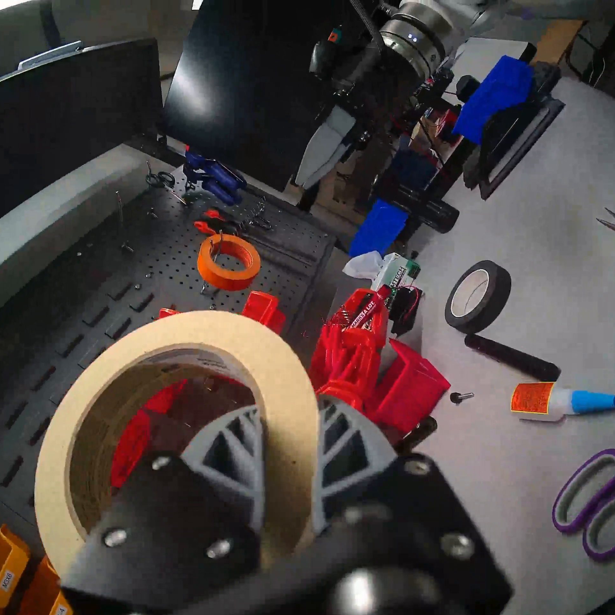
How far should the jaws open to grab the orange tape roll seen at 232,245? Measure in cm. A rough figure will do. 12
